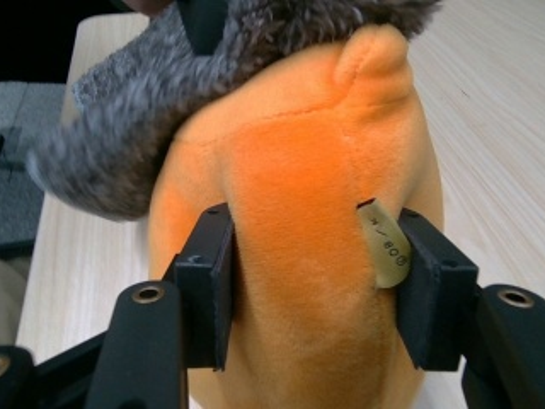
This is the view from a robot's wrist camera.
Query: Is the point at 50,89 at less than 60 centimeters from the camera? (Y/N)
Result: N.
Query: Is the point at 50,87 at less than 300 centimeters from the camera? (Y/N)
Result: Y.
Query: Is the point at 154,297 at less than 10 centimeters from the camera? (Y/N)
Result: Y.
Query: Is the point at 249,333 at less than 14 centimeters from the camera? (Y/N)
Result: Y.
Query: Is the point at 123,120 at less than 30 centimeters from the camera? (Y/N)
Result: Y.
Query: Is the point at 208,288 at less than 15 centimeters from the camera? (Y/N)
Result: Y.
